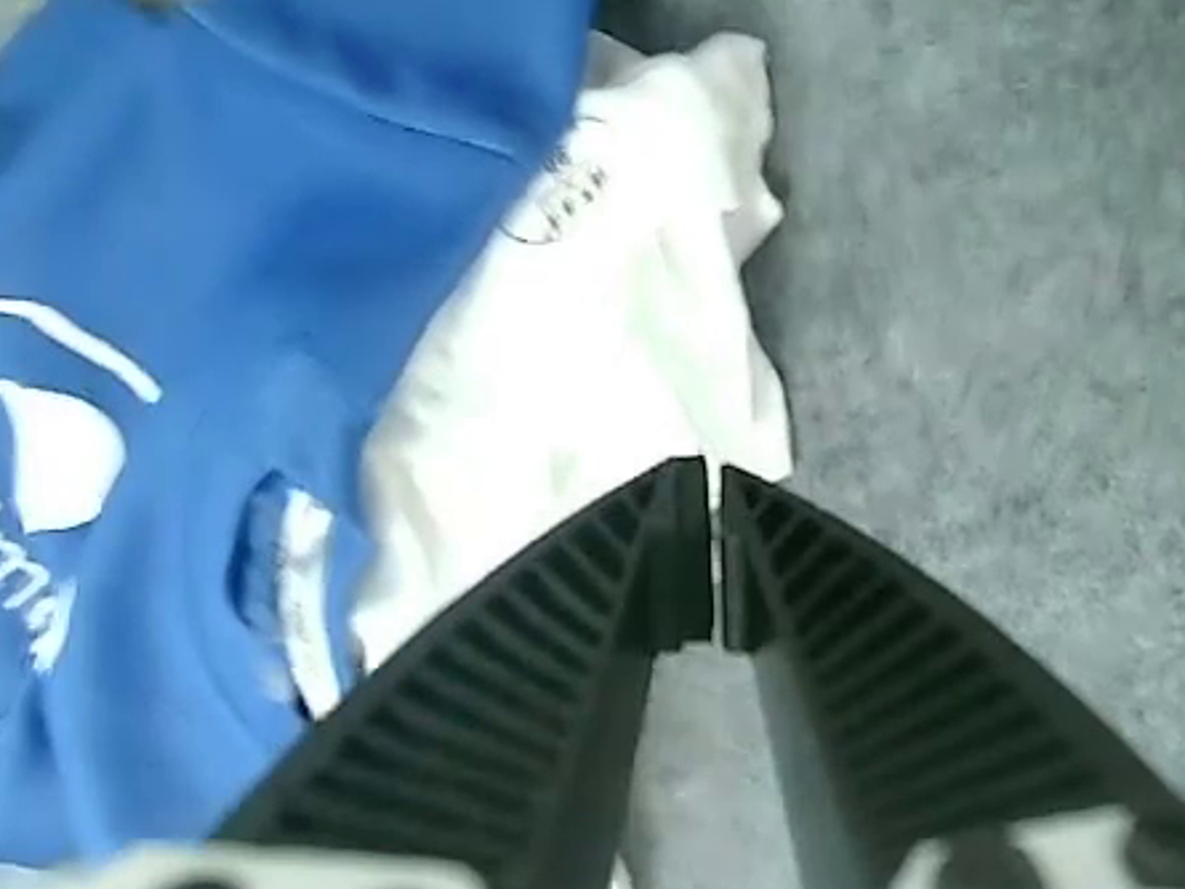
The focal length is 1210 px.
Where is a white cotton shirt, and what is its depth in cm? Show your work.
Location: (600, 368)
Edge pixels: (414, 354), (765, 354)
Apparent size = 765 - 414 = 351 px
Actual size ≈ 7.4 cm
Distance from the camera = focal length · actual size / apparent size = 1210 · 7.4 / 351 = 25.5 cm
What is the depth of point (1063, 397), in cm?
26.2
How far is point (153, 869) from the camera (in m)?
0.07
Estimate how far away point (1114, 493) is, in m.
0.26
